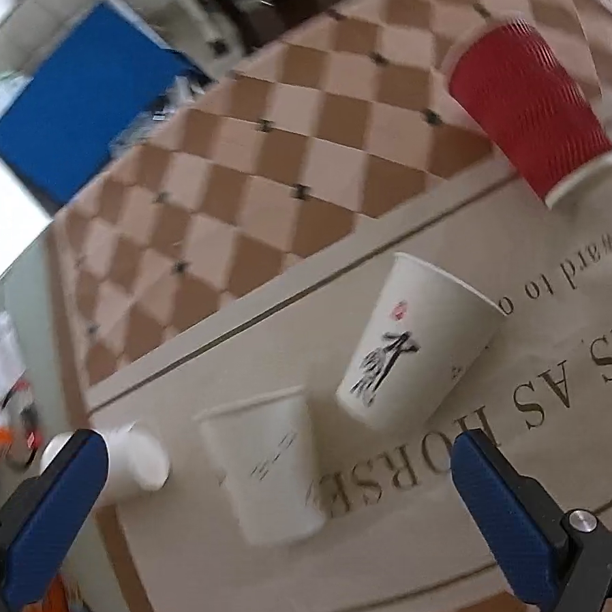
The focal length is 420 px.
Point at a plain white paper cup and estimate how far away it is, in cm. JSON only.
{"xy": [263, 471], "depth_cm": 23.4}
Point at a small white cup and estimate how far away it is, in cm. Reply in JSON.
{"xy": [131, 461], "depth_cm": 28.8}
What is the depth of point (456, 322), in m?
0.203
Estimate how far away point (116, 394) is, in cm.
37.2
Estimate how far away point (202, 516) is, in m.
0.309
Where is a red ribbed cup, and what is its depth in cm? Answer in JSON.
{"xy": [529, 110], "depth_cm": 19.8}
